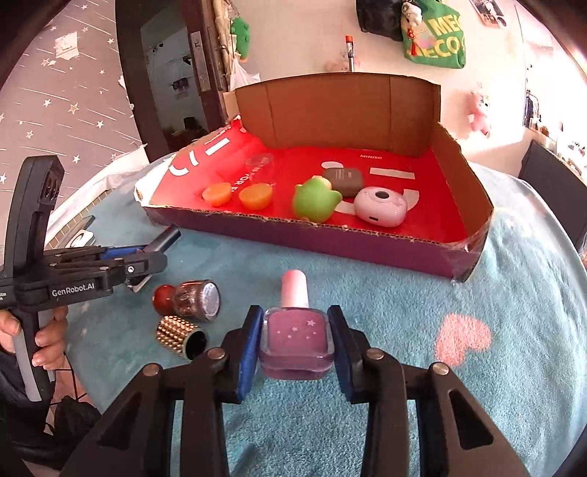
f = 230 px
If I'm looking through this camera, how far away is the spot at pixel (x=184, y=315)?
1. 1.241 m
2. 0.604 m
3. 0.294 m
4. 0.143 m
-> 4. 0.143 m
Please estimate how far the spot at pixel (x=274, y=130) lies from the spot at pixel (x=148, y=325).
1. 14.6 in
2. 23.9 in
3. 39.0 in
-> 1. 14.6 in
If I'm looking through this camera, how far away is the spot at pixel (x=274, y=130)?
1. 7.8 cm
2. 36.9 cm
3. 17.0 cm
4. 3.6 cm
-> 2. 36.9 cm
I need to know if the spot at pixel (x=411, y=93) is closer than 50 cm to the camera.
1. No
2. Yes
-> 2. Yes
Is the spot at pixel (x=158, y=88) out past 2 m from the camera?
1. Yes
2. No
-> 1. Yes
